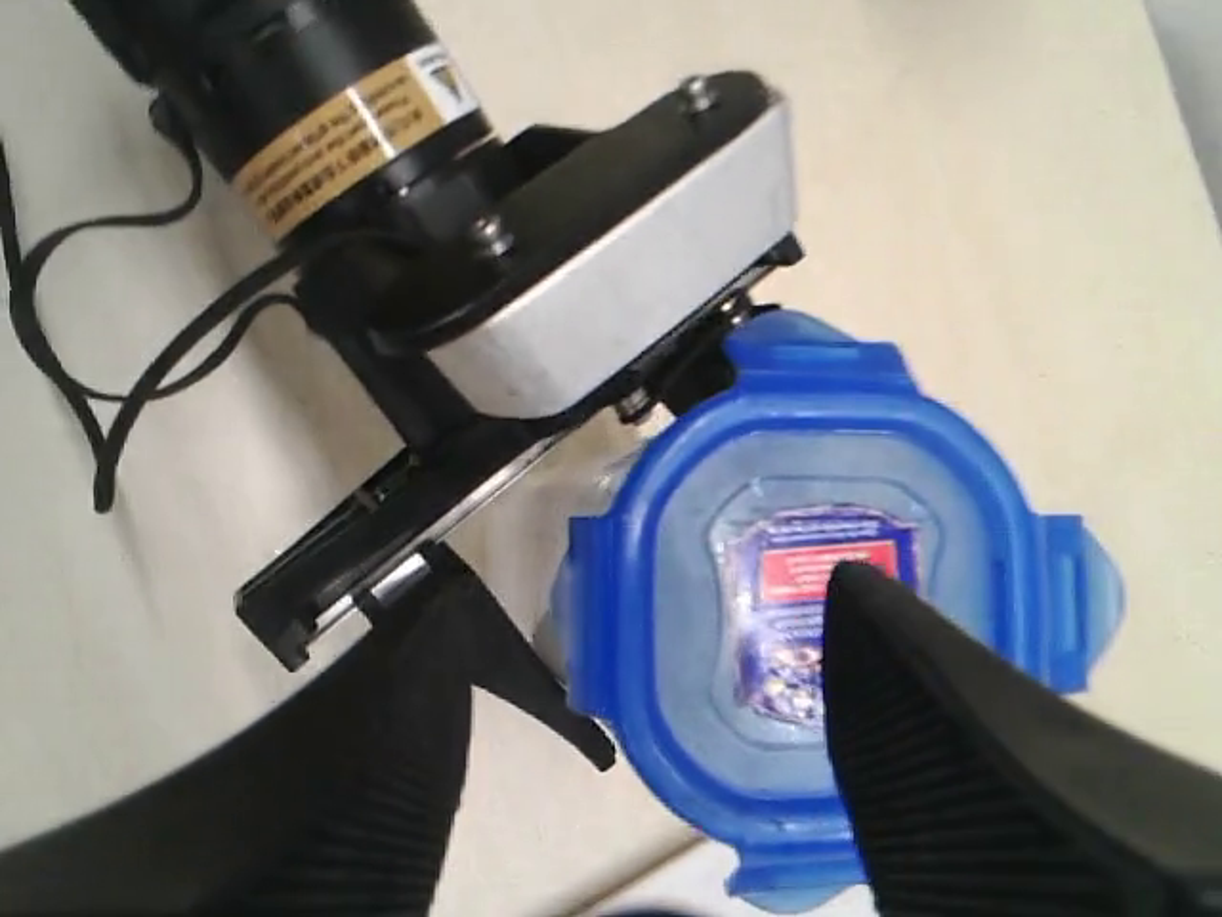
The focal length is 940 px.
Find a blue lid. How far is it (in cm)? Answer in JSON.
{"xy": [821, 463], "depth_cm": 18.2}
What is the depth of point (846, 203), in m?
0.41
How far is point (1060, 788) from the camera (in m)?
0.07
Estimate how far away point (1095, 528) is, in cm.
44.5
